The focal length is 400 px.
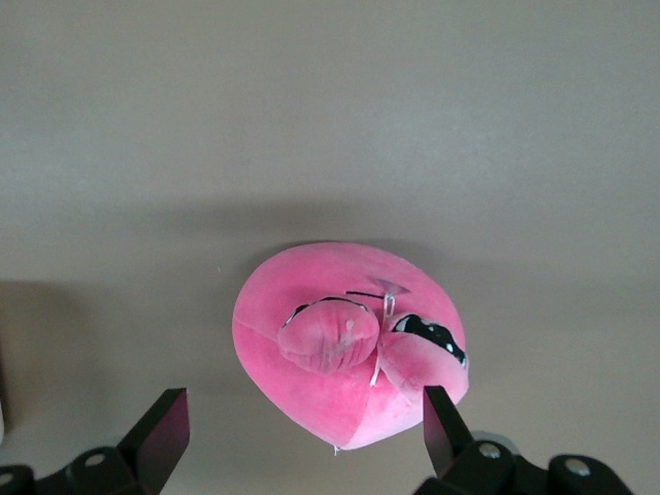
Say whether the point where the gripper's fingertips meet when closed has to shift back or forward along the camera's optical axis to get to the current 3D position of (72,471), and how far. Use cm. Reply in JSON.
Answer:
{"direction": "back", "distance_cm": 6.4}

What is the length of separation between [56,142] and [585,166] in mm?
490

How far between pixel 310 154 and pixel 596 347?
12.88 inches

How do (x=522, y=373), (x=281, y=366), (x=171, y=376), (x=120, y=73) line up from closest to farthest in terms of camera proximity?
(x=281, y=366) < (x=120, y=73) < (x=522, y=373) < (x=171, y=376)

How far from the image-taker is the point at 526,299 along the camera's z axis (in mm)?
375

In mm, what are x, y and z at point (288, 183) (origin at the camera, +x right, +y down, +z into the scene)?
(-41, -61, 370)

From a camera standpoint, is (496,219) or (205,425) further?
(205,425)

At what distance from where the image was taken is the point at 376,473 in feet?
1.380

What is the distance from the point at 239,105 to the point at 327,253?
0.525ft

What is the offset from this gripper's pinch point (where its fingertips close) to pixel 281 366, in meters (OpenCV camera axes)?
(-0.026, 0.023, 0.117)

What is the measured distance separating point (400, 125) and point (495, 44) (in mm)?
102

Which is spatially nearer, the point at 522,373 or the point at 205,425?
the point at 522,373

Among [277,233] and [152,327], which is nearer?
[277,233]

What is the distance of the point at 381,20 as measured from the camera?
1.112 feet

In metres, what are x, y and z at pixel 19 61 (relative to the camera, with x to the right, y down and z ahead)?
(-0.290, -0.174, 0.367)

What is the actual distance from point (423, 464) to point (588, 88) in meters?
0.391

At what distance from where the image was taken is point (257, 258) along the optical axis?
386mm

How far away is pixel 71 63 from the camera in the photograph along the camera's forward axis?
36.4 centimetres

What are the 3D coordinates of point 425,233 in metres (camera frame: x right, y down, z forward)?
(0.086, -0.014, 0.370)

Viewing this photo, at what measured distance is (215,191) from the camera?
0.377 m

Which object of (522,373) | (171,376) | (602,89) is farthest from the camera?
(171,376)

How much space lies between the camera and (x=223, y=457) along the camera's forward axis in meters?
0.430

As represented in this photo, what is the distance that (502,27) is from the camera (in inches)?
13.11

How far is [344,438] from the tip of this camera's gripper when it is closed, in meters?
0.128

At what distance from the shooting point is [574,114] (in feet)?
1.121

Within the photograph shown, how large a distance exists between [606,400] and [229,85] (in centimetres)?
46.9

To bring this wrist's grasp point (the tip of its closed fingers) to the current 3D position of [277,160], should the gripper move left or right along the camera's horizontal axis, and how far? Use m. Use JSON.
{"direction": "left", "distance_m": 0.039}
